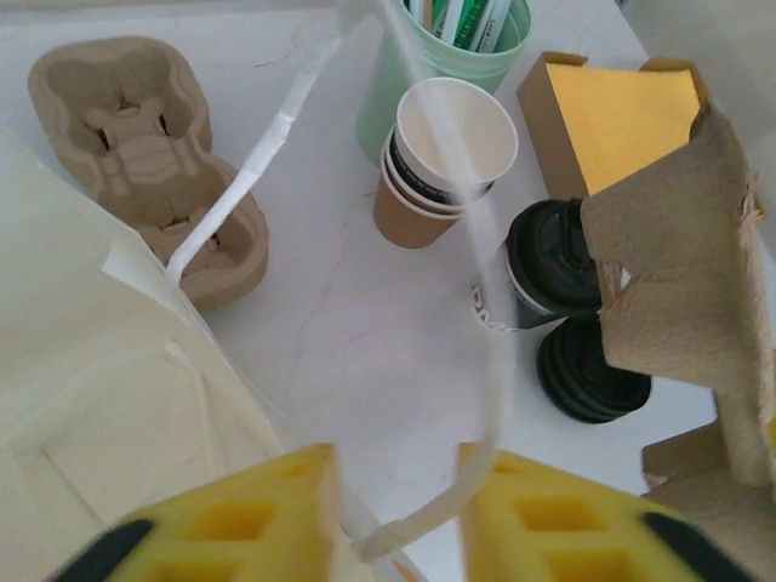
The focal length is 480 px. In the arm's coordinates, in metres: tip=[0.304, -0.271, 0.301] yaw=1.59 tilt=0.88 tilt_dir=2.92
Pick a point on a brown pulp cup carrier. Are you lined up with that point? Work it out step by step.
Brown pulp cup carrier: at (685, 279)
Spot straight below the gripper: (290, 484)
Error right in the image ≈ 0.092 m
Error up in the image ≈ 0.052 m
Image right, in the arm's axes = (cos(yaw), sin(yaw)) = (cos(1.59), sin(1.59)) = (-0.019, 1.000)
Image up, in the arm's axes = (-sin(yaw), cos(yaw)) = (-1.000, -0.019)
Move = error right × image right + error up × image up = 0.092 × (-0.019, 1.000) + 0.052 × (-1.000, -0.019) = (-0.054, 0.091) m
Goal = tip + move = (0.304, -0.271) + (-0.054, 0.091) = (0.250, -0.180) m
Length of the move = √((-0.054)² + 0.091²) = 0.106 m
Lined up (within 0.02 m)? 0.106 ≥ 0.02, so no
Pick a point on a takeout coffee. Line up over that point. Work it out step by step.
Takeout coffee: at (548, 257)
Spot straight below the gripper: (290, 484)
Error right in the image ≈ 0.153 m
Error up in the image ≈ 0.139 m
Image right, in the arm's axes = (cos(yaw), sin(yaw)) = (cos(1.59), sin(1.59)) = (-0.019, 1.000)
Image up, in the arm's axes = (-sin(yaw), cos(yaw)) = (-1.000, -0.019)
Move = error right × image right + error up × image up = 0.153 × (-0.019, 1.000) + 0.139 × (-1.000, -0.019) = (-0.142, 0.150) m
Goal = tip + move = (0.304, -0.271) + (-0.142, 0.150) = (0.162, -0.121) m
Length of the move = √((-0.142)² + 0.150²) = 0.207 m
Lined up before the move (within 0.02 m)? 0.207 ≥ 0.02, so no
